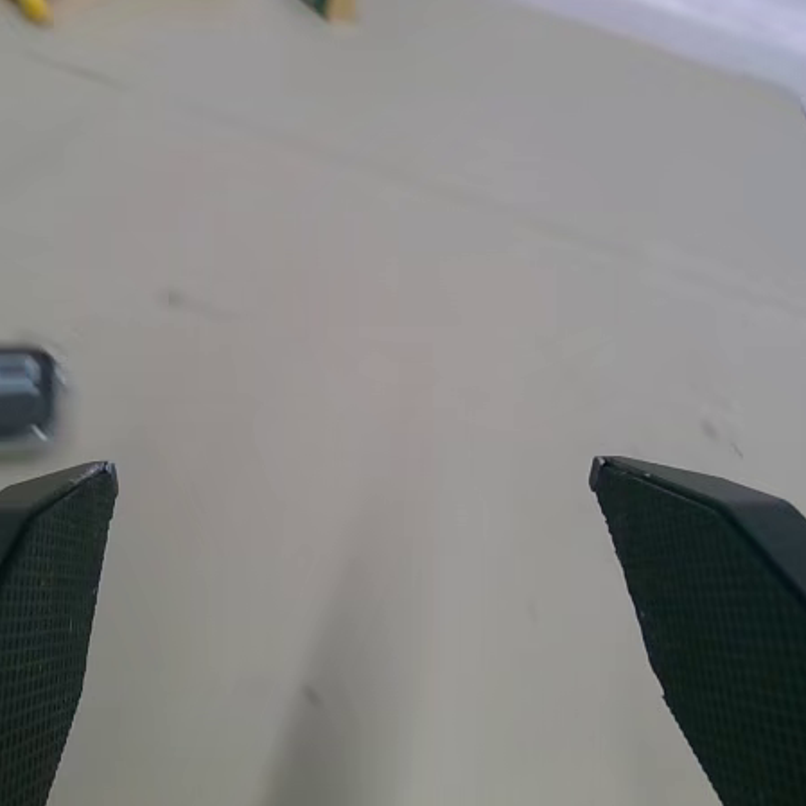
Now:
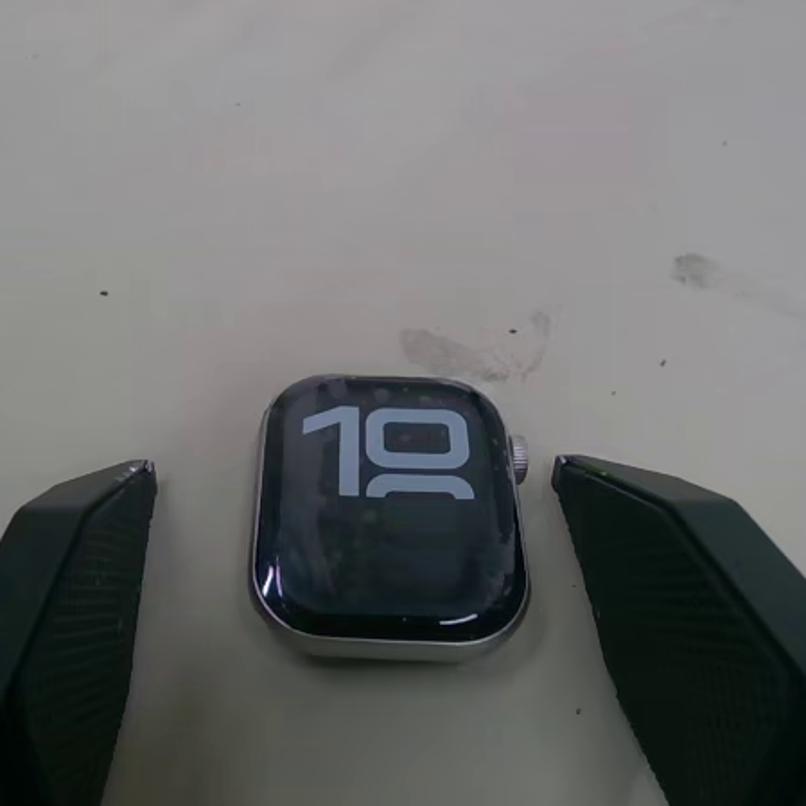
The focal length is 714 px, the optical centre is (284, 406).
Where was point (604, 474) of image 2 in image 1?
on the gripper
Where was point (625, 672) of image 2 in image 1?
on the gripper
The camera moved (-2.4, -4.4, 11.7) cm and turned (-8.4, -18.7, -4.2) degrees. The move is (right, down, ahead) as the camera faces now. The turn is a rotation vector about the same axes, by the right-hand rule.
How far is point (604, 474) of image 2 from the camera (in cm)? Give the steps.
Match in image 1: it moves with the camera, so can't triangulate
Depth by eye ≈ 8.9 cm
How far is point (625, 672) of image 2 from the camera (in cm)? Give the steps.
Match in image 1: it moves with the camera, so can't triangulate
Depth by eye ≈ 8.2 cm
